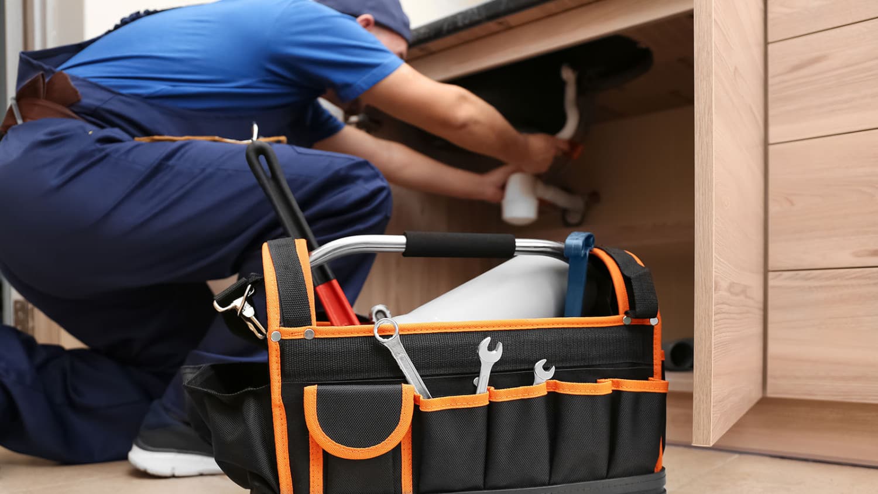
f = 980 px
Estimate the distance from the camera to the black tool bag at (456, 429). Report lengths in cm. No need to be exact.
approximately 96cm
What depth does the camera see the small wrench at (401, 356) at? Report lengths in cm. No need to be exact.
approximately 95cm
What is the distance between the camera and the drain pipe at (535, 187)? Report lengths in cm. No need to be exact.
approximately 182cm
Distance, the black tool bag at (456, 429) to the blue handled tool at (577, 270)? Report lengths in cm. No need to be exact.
approximately 25cm
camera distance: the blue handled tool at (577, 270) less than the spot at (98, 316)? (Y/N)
Y
